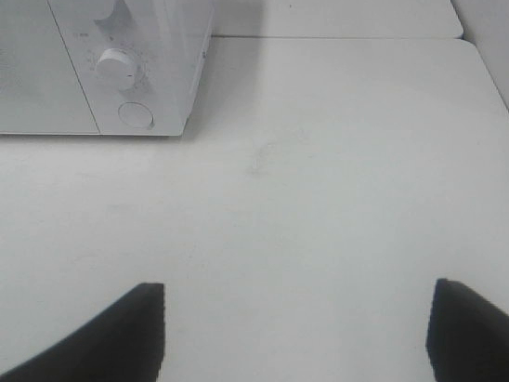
Set the gripper width for the button @ x=135, y=114: how wide is it?
3.6 centimeters
please estimate depth for the button @ x=135, y=114
50.2 centimeters
How far do you reckon the button @ x=135, y=114 is from the knob @ x=116, y=67?
7.0 centimeters
What distance separates the knob @ x=116, y=67 from the camera?
44.1 centimeters
